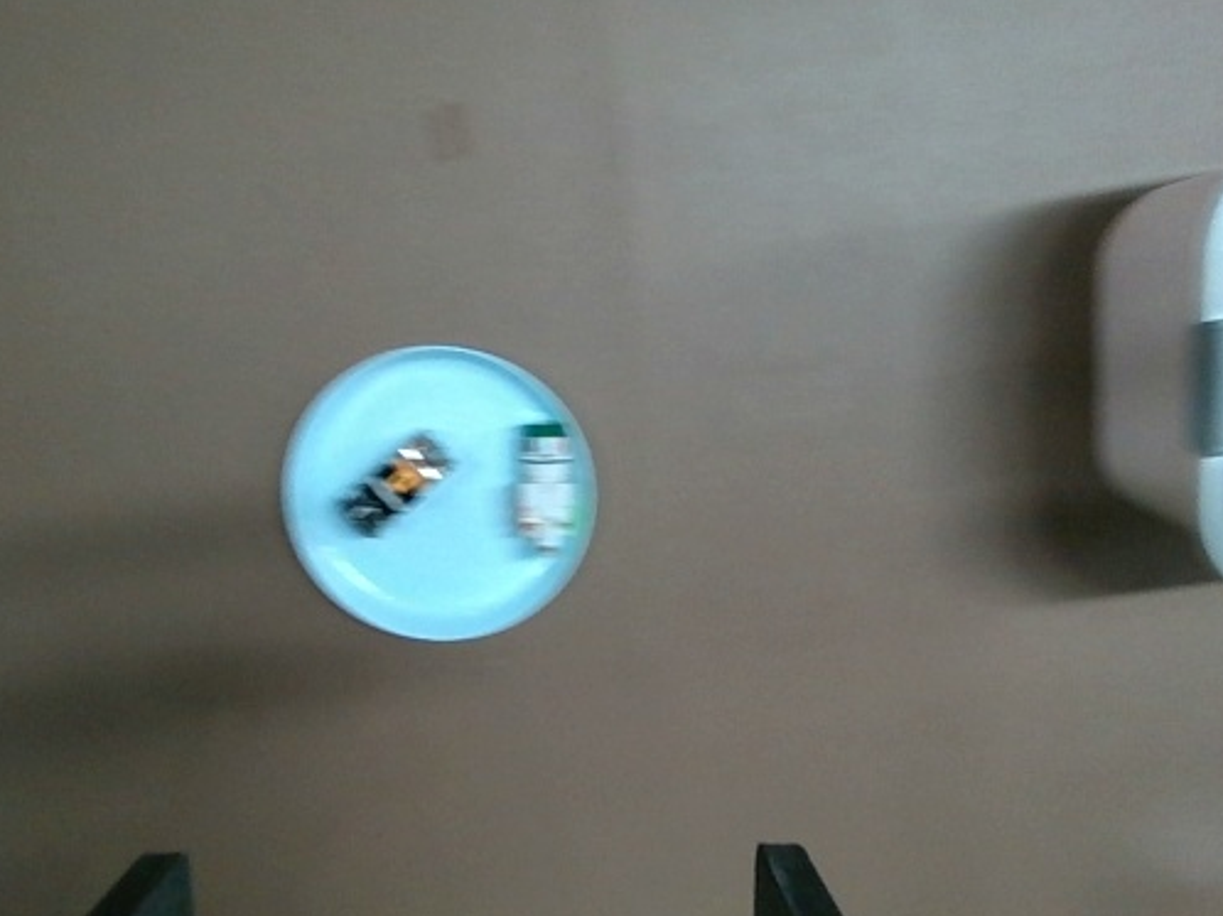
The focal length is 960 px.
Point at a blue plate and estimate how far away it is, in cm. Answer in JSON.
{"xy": [448, 573], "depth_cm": 61.4}
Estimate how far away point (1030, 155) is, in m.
0.566
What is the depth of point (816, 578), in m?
0.621
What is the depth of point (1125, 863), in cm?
66.9
